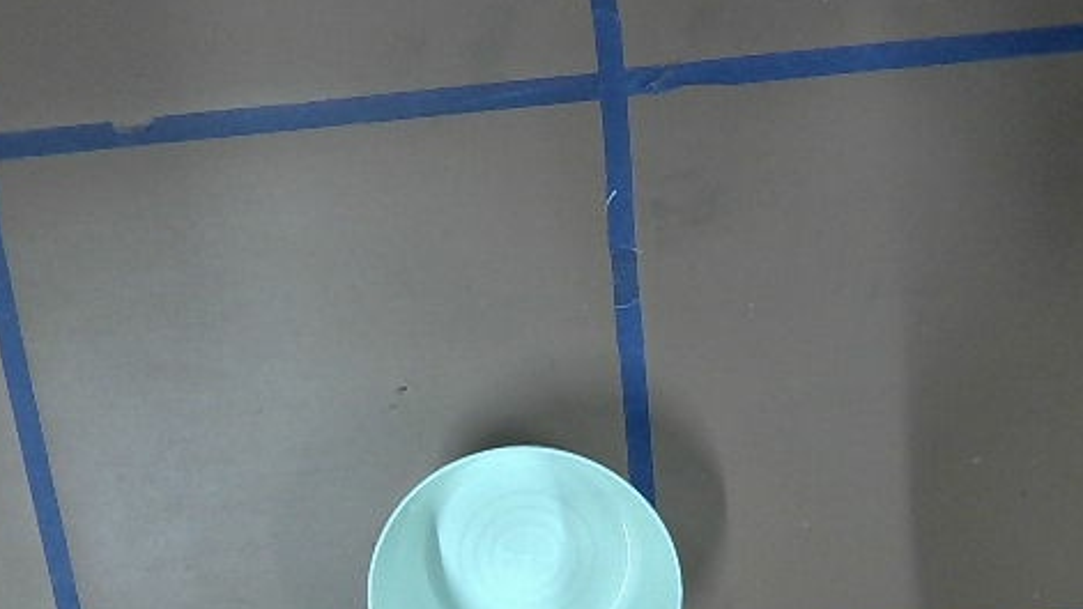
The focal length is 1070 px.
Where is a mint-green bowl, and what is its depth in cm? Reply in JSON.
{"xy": [523, 589], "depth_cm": 45.0}
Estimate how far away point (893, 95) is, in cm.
40.5
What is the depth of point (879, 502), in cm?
44.4
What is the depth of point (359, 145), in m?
0.408
